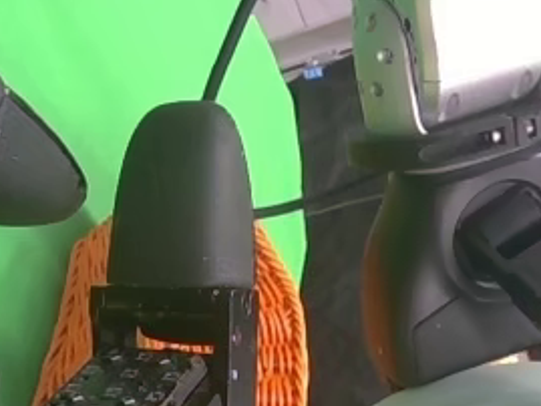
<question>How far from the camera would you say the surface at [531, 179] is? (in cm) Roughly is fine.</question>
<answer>About 28 centimetres from the camera.</answer>
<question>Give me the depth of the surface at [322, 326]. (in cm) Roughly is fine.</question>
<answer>Approximately 108 centimetres.</answer>
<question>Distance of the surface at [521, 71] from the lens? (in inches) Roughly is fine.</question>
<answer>It's 11 inches away.</answer>
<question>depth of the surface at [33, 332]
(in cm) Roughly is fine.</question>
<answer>38 centimetres, roughly.</answer>
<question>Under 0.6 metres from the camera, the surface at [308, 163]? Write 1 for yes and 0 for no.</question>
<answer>0</answer>
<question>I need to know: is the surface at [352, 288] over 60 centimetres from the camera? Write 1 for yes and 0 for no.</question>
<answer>1</answer>
